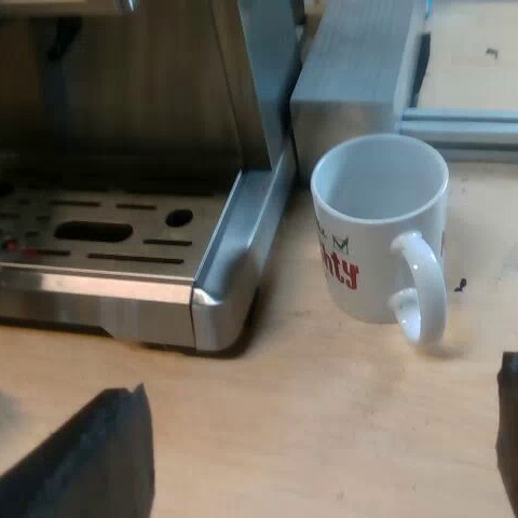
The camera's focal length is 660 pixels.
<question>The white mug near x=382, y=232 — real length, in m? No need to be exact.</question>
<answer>0.12</answer>
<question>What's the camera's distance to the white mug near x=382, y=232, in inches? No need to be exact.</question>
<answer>15</answer>
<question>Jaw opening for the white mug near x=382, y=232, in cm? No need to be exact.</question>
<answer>8</answer>
